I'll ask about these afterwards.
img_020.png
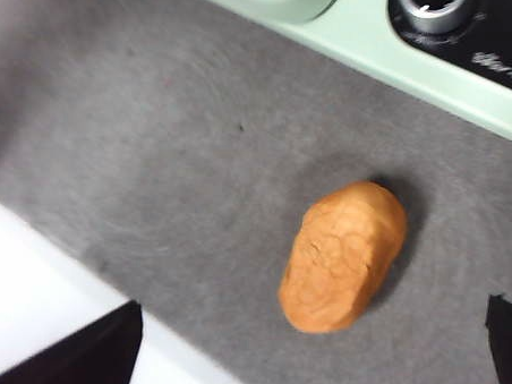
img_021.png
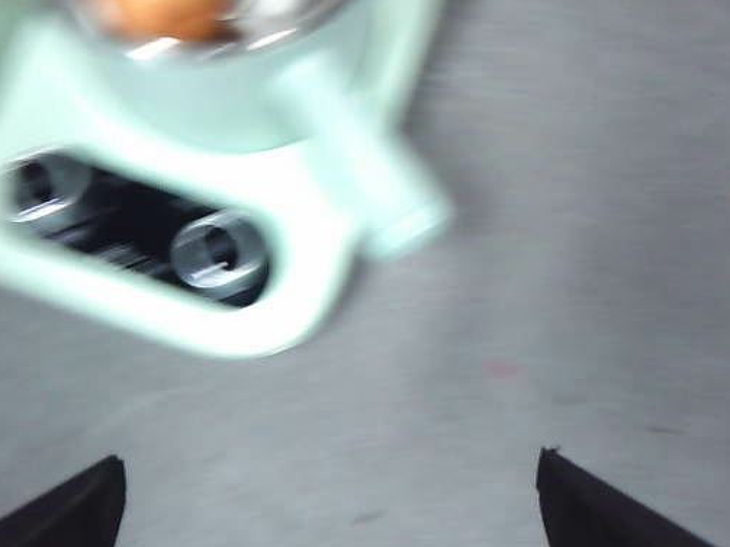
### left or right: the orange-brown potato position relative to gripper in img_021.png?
left

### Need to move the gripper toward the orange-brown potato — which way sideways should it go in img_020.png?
right

